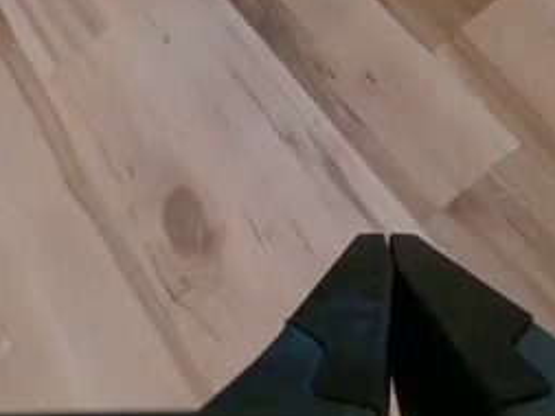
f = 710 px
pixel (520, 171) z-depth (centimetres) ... 23
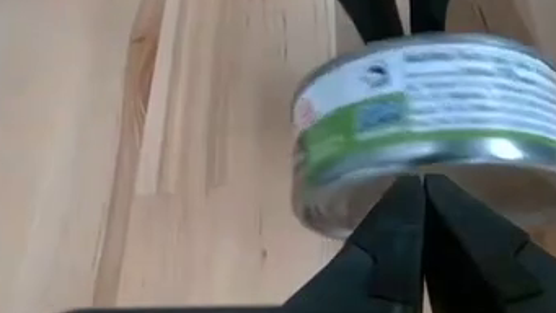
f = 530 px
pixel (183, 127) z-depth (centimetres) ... 24
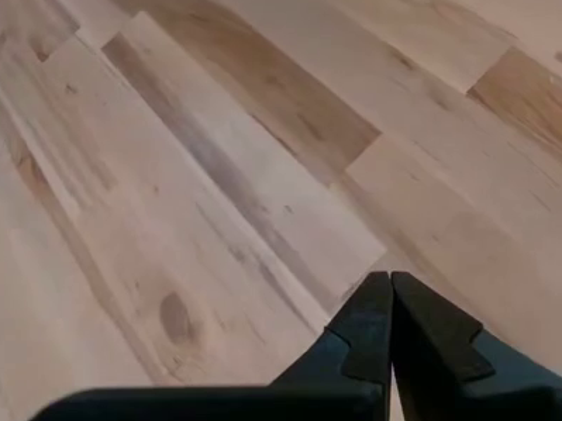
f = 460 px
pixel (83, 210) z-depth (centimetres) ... 32
